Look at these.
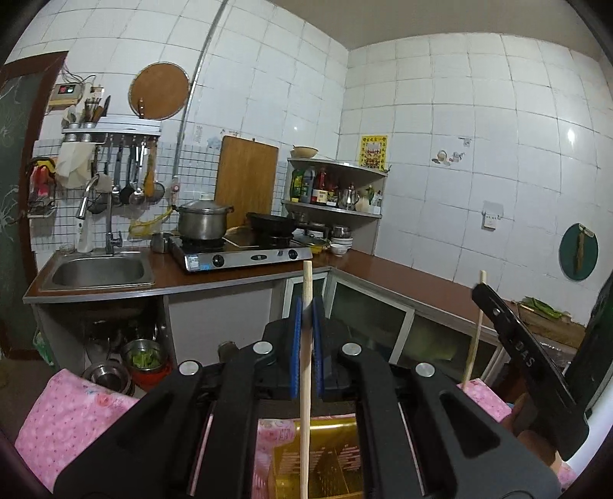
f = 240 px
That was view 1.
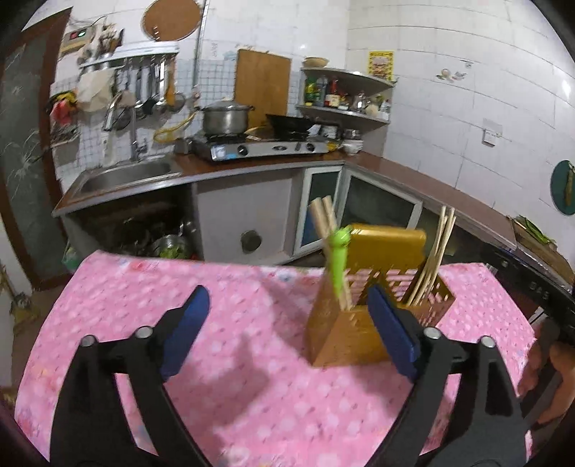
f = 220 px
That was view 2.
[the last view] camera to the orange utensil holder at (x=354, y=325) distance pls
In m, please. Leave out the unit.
0.193

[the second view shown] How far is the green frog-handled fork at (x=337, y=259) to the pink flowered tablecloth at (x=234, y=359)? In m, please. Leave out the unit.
0.181

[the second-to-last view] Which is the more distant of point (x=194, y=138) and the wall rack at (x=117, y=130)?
point (x=194, y=138)

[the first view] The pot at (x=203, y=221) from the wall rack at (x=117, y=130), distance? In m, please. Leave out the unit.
0.698

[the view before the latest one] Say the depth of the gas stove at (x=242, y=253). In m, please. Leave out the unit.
1.039

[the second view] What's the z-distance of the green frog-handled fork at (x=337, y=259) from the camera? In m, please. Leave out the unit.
0.215

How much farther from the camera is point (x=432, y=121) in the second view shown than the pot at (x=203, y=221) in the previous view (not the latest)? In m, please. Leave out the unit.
0.229

